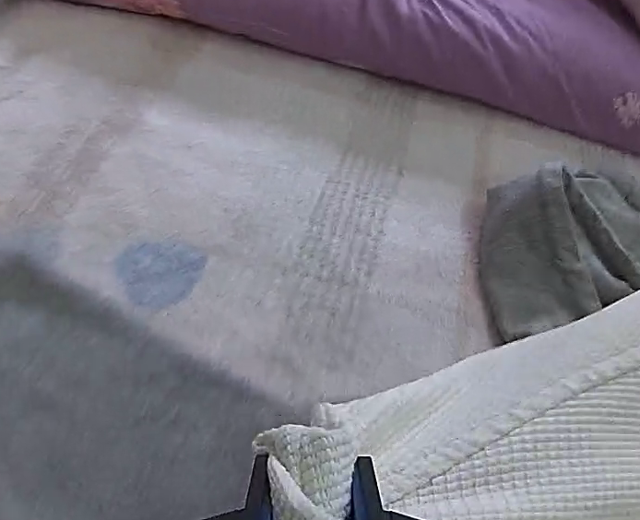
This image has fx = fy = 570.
<question>Depth check: is the cream waffle-knit garment near 615,447 in front of pixel 505,159 from the camera's point of view? Format: JSON</question>
<answer>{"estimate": true}</answer>
<question>Going by depth from the camera, is pixel 586,54 the nearer one relative to pixel 637,411? Format: JSON</question>
<answer>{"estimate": false}</answer>
<question>The bed near 274,180 is how far from the camera in inches? Format: JSON</question>
<answer>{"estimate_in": 17}</answer>
<question>Where in the image do you see a pale grey cloth, and how far from the camera (in inches)? Format: JSON</question>
<answer>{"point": [53, 364], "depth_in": 12}</answer>
<question>What depth would a depth sensor at the camera report for the folded grey garment in inches? Format: JSON</question>
<answer>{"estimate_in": 16}</answer>
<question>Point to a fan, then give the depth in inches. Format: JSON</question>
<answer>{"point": null, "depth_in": null}</answer>
